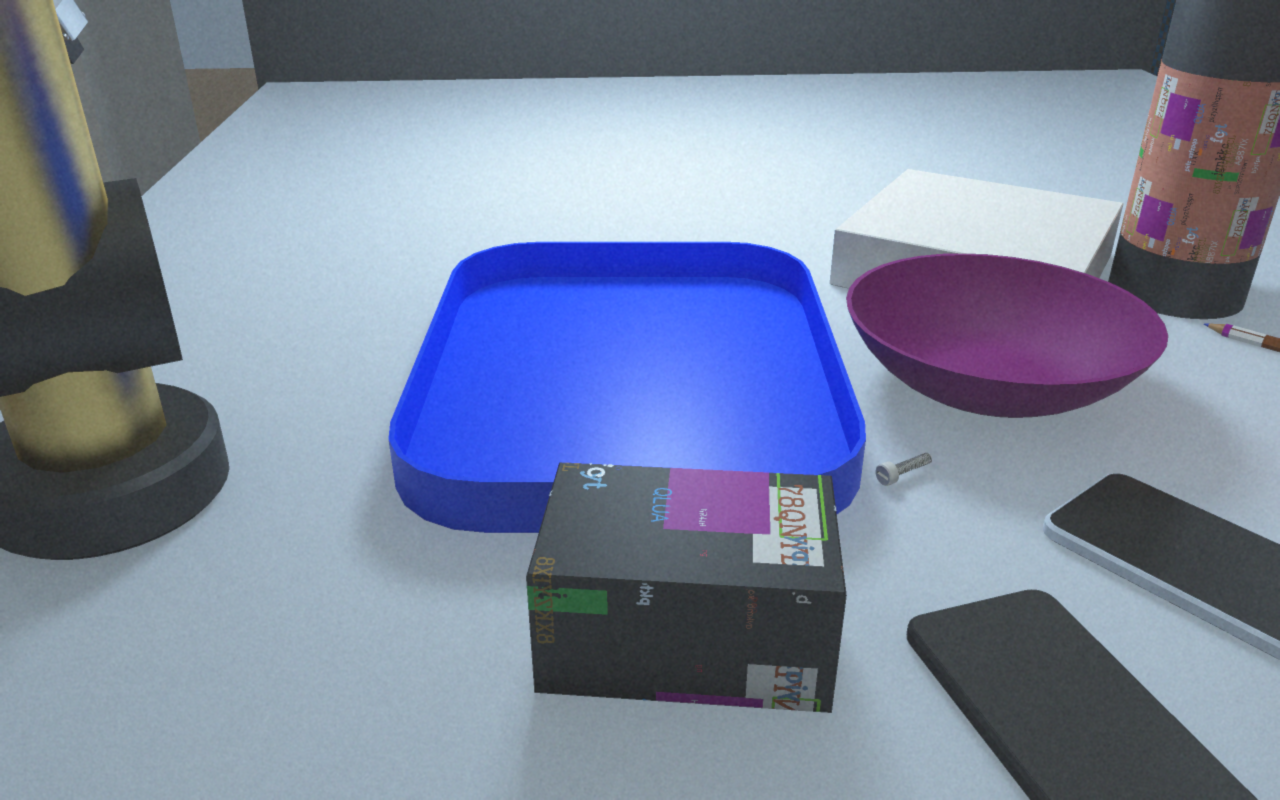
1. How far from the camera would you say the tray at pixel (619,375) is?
around 61.5 centimetres
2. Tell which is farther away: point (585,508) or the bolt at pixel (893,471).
the bolt at pixel (893,471)
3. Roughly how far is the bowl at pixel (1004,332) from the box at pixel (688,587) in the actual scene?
around 37.4 centimetres
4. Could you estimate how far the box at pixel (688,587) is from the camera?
around 36.4 centimetres
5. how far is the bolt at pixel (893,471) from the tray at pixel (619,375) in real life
around 17.9 centimetres
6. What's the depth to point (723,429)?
around 56.1 centimetres
